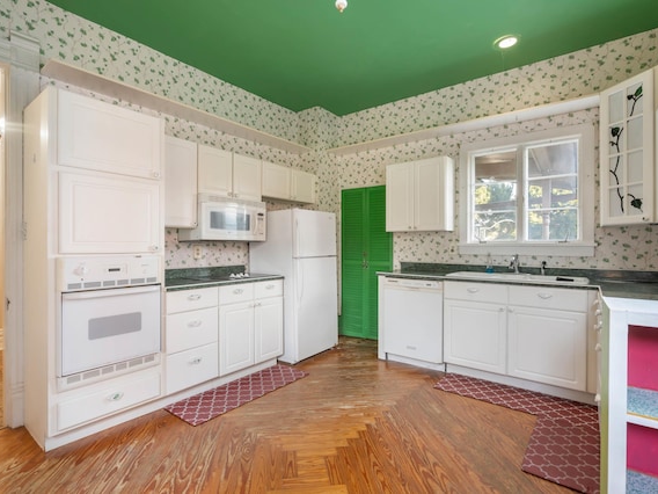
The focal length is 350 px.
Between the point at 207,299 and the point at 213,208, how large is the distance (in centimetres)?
90

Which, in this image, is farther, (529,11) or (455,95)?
(455,95)

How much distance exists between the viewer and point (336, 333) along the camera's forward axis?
4356 mm

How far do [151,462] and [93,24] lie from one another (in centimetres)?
333

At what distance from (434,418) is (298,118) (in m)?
3.99

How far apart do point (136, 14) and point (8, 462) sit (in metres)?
3.22

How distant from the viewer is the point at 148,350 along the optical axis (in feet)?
8.30

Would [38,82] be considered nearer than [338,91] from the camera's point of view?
Yes

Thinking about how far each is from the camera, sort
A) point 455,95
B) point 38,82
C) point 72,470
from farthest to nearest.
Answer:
point 455,95 > point 38,82 > point 72,470

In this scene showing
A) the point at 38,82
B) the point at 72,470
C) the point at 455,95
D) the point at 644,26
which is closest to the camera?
the point at 72,470

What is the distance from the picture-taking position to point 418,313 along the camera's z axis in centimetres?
365

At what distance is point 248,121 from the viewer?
4160 millimetres

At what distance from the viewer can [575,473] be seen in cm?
198

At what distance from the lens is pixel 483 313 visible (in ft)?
10.7

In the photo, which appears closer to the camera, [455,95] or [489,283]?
[489,283]

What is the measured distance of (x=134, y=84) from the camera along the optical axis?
10.2ft

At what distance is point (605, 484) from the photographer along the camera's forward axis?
4.97 ft

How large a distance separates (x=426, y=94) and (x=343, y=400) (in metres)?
3.54

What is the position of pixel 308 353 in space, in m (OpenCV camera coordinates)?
(-0.23, 1.19, 3.90)

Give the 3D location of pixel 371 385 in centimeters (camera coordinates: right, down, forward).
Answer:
(38, 126, 319)

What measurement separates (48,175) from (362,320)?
3.67 meters

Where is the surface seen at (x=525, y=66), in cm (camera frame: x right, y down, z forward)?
(201, -185, 364)

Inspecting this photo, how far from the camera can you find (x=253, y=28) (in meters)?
2.93
